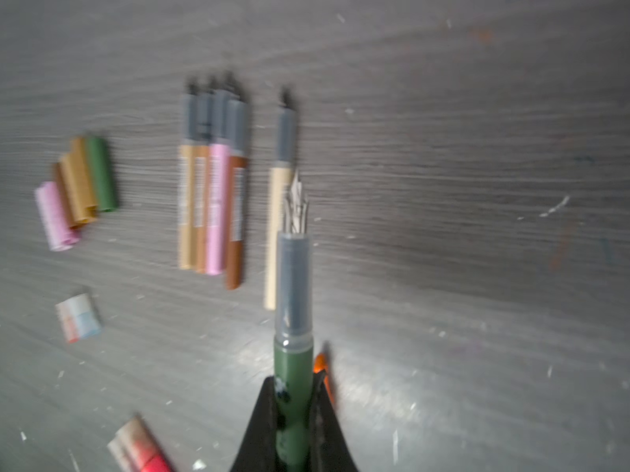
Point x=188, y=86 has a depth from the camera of 18 cm.
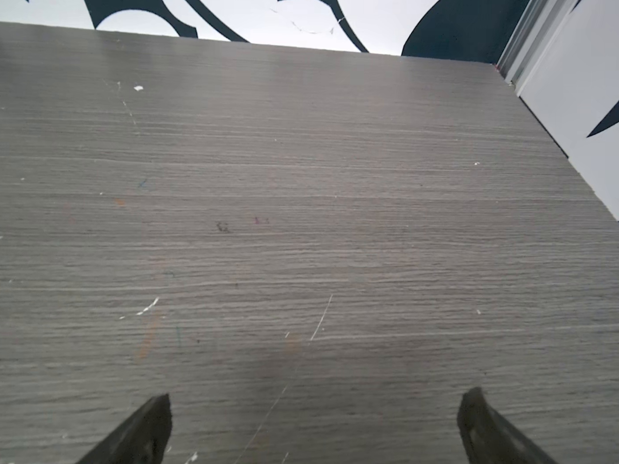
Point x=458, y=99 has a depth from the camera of 32 cm.
